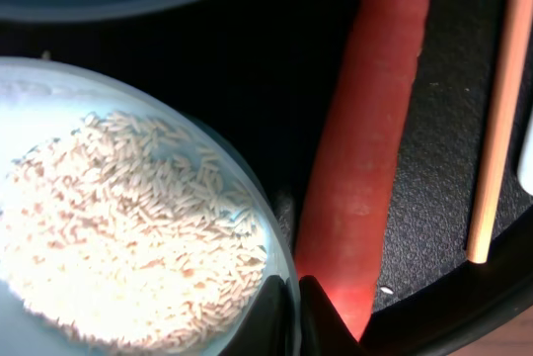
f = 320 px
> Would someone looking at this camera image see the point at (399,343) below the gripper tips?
yes
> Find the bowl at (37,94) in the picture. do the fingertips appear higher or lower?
lower
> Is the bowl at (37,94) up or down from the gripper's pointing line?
up
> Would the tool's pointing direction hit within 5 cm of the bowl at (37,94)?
no
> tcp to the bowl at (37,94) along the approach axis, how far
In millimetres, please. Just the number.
20
